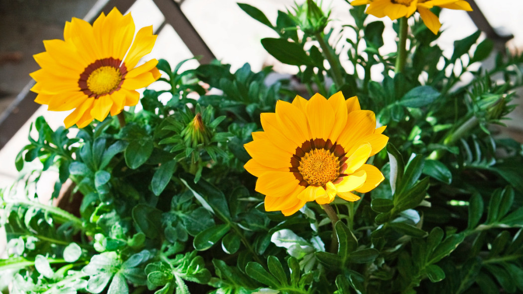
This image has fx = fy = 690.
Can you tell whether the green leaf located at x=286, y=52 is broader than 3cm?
No.
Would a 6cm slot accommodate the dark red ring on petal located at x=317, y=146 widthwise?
Yes.
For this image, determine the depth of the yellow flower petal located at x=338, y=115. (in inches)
14in.
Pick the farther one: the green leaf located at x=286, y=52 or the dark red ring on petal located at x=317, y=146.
The green leaf.
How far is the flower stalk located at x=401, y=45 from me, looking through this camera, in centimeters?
46cm.
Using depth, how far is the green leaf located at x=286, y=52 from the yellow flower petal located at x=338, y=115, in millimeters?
106mm.
